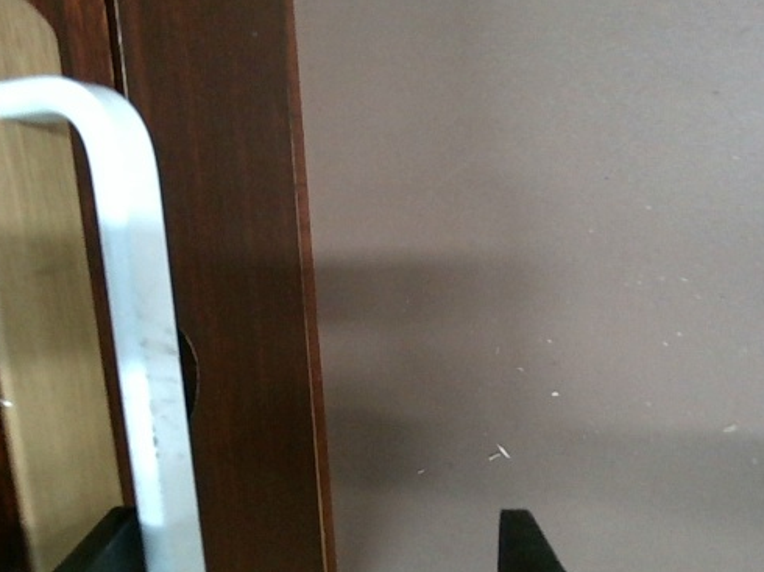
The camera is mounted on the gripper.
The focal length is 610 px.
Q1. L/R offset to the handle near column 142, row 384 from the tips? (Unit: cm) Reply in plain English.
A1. Just about 3.6 cm left.

